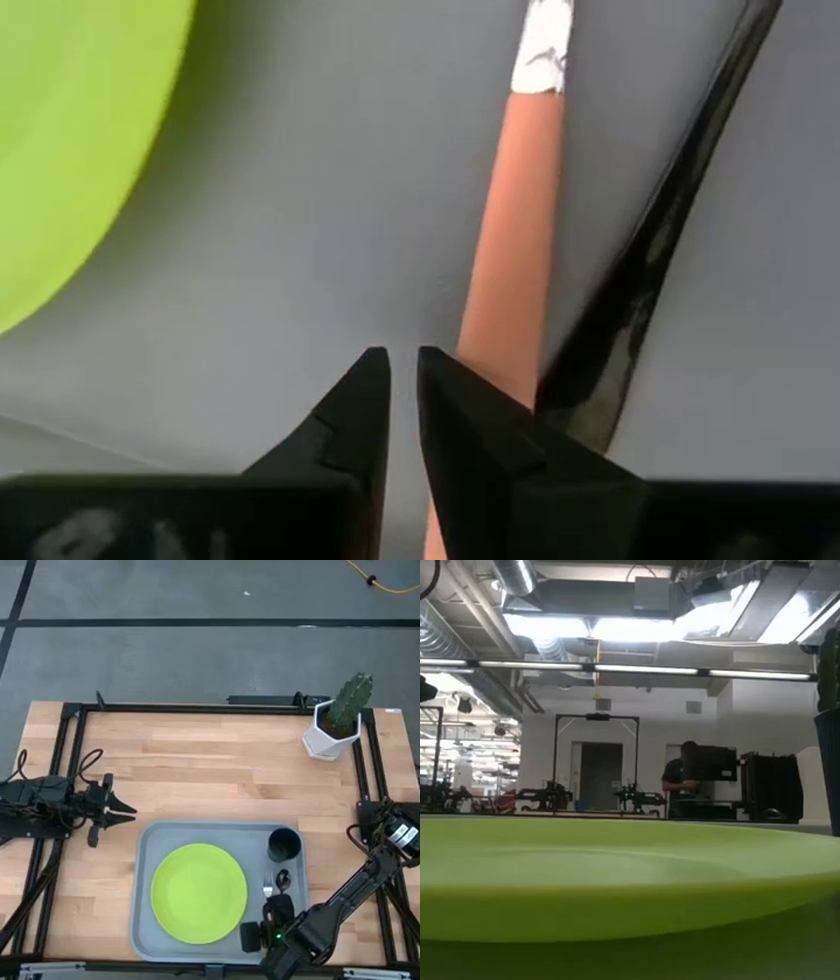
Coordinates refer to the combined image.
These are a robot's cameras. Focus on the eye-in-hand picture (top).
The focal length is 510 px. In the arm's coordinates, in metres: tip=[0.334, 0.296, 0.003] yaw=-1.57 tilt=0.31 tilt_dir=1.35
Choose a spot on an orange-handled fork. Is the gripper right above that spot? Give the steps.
Orange-handled fork: at (517, 234)
Going straight down, the gripper lands at: (412, 356)
Error right in the image ≈ 0.020 m
Error up in the image ≈ 0.031 m
Image right, in the arm's axes = (cos(yaw), sin(yaw)) = (cos(-1.57), sin(-1.57)) = (0.001, -1.000)
Image up, in the arm's axes = (-sin(yaw), cos(yaw)) = (1.000, 0.001)
Move = error right × image right + error up × image up = 0.020 × (0.001, -1.000) + 0.031 × (1.000, 0.001) = (0.031, -0.020) m
Target = tip + move = (0.334, 0.296) + (0.031, -0.020) = (0.365, 0.276) m
Distance to move = √(0.031² + (-0.020)²) = 0.037 m
Lined up (within 0.02 m)? 0.037 ≥ 0.02, so no
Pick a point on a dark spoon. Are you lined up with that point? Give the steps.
Dark spoon: at (669, 203)
Going straight down, the gripper lands at: (412, 356)
Error right in the image ≈ 0.047 m
Error up in the image ≈ 0.036 m
Image right, in the arm's axes = (cos(yaw), sin(yaw)) = (cos(-1.57), sin(-1.57)) = (0.001, -1.000)
Image up, in the arm's axes = (-sin(yaw), cos(yaw)) = (1.000, 0.001)
Move = error right × image right + error up × image up = 0.047 × (0.001, -1.000) + 0.036 × (1.000, 0.001) = (0.036, -0.047) m
Target = tip + move = (0.334, 0.296) + (0.036, -0.047) = (0.370, 0.249) m
Distance to move = √(0.036² + (-0.047)²) = 0.059 m
Lined up (within 0.02 m)? 0.059 ≥ 0.02, so no
